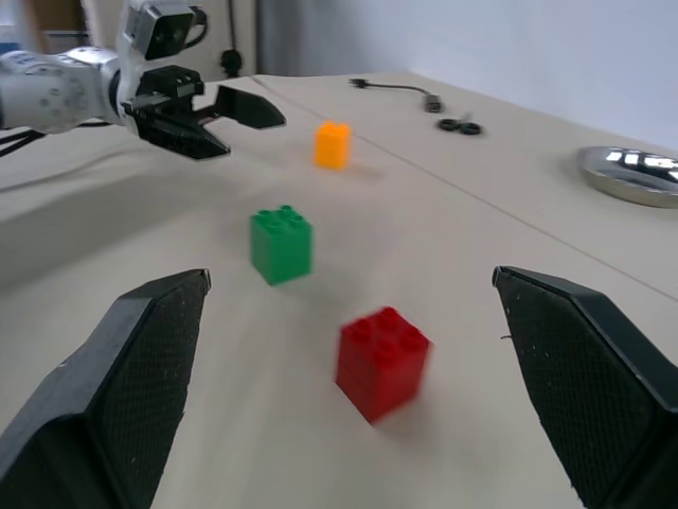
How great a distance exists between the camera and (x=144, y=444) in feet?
0.218

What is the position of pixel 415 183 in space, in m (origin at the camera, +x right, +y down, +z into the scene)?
(0.085, -0.069, 0.440)

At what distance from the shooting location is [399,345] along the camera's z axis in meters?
0.192

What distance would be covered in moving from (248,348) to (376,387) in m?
0.080

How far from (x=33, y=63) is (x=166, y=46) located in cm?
10.2

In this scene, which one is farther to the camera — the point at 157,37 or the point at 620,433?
the point at 157,37

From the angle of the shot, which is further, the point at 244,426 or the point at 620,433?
the point at 244,426

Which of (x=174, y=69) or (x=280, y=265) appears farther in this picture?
(x=174, y=69)

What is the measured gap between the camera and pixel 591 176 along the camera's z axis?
460 millimetres

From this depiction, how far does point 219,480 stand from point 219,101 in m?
0.337

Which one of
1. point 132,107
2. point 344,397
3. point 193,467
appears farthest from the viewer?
point 132,107

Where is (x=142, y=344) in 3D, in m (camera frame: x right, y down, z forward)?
(-0.031, 0.015, 0.068)

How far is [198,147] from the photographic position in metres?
0.322

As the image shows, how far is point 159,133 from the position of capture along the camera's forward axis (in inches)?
13.03

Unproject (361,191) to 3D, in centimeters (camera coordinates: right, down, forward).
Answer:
(2.7, -5.8, 41.4)

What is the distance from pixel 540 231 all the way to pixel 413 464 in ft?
0.864

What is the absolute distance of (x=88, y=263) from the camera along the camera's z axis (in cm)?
28.4

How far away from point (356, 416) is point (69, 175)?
36.0cm

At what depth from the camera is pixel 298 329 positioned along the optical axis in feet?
0.809

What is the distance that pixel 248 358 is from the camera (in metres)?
0.225

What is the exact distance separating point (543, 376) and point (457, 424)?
0.133 meters

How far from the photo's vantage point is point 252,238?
28.7 centimetres

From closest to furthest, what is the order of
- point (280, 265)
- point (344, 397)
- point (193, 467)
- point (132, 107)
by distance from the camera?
point (193, 467)
point (344, 397)
point (280, 265)
point (132, 107)
